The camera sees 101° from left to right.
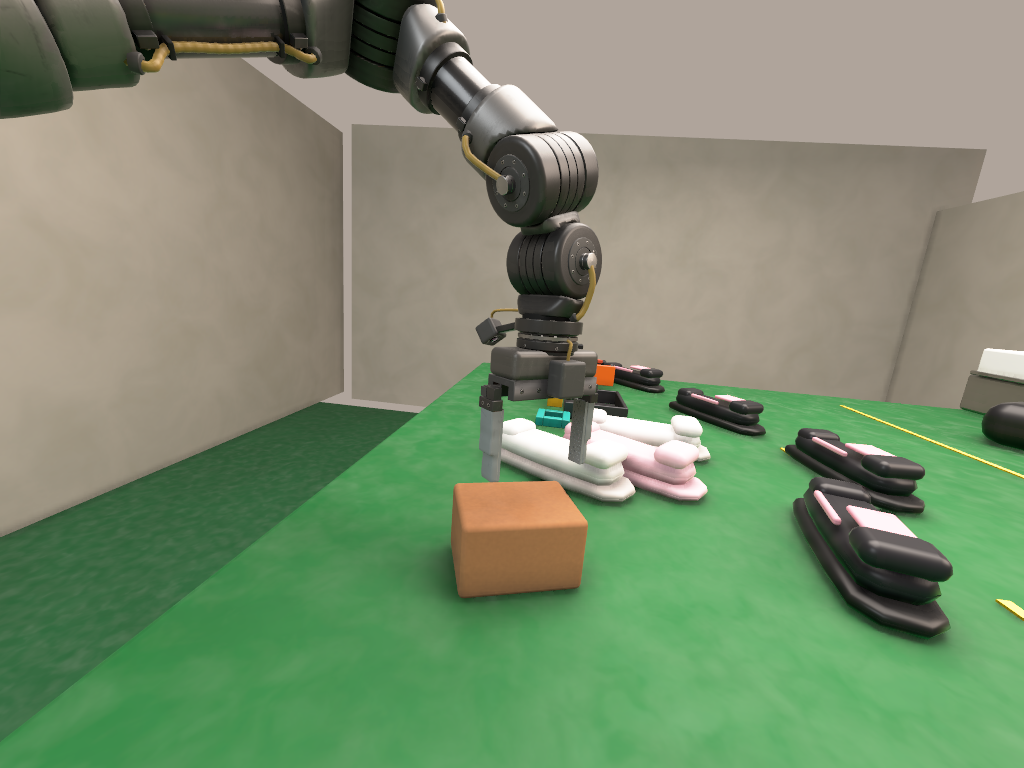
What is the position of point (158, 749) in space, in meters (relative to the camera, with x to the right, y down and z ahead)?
(-0.224, 0.232, 0.269)

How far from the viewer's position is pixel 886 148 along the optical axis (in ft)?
9.463

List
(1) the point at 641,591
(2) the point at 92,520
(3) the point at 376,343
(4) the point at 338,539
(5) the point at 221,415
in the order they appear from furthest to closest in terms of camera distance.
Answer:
(3) the point at 376,343, (5) the point at 221,415, (2) the point at 92,520, (4) the point at 338,539, (1) the point at 641,591

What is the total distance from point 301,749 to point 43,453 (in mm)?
2190

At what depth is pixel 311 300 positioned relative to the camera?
10.839ft

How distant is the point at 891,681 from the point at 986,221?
141.02 inches

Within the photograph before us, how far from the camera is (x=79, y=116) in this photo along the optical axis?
1.662 metres

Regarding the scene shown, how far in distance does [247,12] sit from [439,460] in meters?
0.605

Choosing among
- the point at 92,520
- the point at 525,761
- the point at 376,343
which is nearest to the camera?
the point at 525,761

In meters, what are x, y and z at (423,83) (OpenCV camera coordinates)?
(-0.081, -0.274, 0.386)

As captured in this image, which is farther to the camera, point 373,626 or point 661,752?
point 373,626

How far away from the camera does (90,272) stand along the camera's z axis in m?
1.756

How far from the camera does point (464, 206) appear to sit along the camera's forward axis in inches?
129.95

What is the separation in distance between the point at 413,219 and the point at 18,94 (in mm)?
3356

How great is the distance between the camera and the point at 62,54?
0.256 m

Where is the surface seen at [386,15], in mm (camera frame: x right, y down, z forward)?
(-112, -330, 379)

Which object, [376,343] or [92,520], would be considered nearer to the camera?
[92,520]

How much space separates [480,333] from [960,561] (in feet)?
2.295

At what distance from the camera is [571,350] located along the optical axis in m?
0.413

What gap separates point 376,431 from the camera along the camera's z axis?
2.969 meters

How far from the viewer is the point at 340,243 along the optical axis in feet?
11.924

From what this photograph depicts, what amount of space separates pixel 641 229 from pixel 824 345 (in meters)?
1.627

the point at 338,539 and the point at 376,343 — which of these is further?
the point at 376,343
